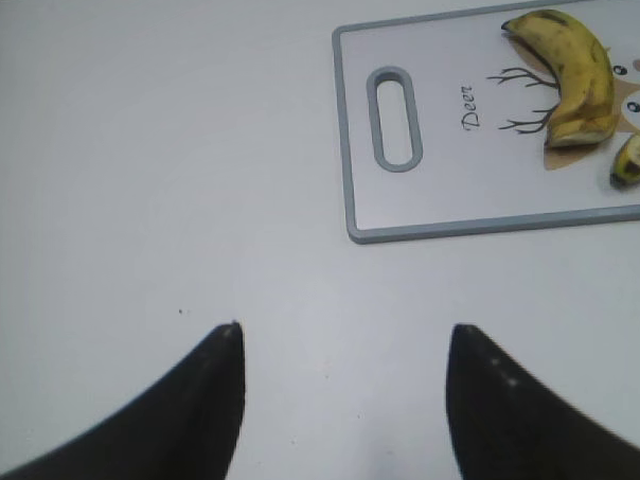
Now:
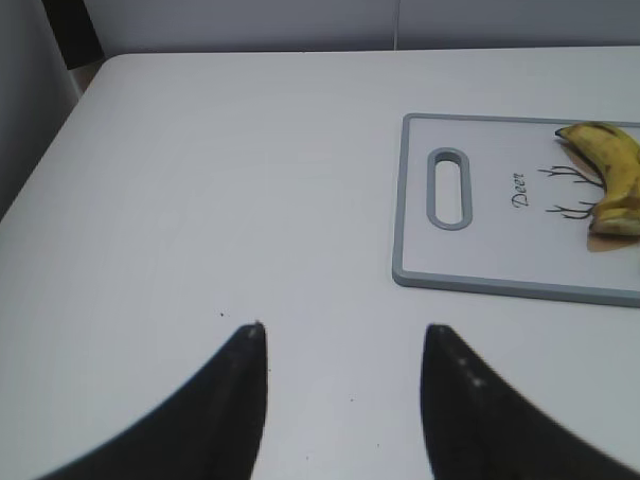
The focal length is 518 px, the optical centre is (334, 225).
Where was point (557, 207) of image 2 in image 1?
[510, 121]
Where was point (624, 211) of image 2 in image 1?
[581, 124]
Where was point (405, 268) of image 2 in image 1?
[360, 227]
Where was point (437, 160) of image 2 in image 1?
[377, 83]
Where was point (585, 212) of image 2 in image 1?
[539, 122]
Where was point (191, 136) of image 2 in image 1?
[100, 100]
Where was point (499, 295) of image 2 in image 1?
[459, 237]
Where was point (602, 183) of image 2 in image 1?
[556, 83]
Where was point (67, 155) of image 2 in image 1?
out of view
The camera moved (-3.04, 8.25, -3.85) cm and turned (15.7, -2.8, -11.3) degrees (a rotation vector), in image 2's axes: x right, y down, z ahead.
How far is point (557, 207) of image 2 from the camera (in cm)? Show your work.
In image 1: (510, 121)
Lens distortion: small
Corrected for the turn = (510, 121) rotated by (-15.7, 2.8, 11.3) degrees = (540, 302)
Parallax in y = 302 - 207 = 95 px
Pixels from centre = 302 - 225 = 77 px
Depth = (focal length * move down - pixels from centre * move ahead) / parallax = (518 * 8.25 - 77 * (-3.85)) / 95 = (4273.5 - (-296.45)) / 95 = 4569.95 / 95 = 48.1 cm
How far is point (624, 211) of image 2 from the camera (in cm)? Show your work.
In image 1: (581, 124)
Lens distortion: small
Corrected for the turn = (581, 124) rotated by (-15.7, 2.8, 11.3) degrees = (613, 320)
Parallax in y = 320 - 211 = 109 px
Pixels from centre = 320 - 225 = 95 px
Depth = (focal length * move down - pixels from centre * move ahead) / parallax = (518 * 8.25 - 95 * (-3.85)) / 109 = (4273.5 - (-365.75)) / 109 = 4639.25 / 109 = 42.6 cm
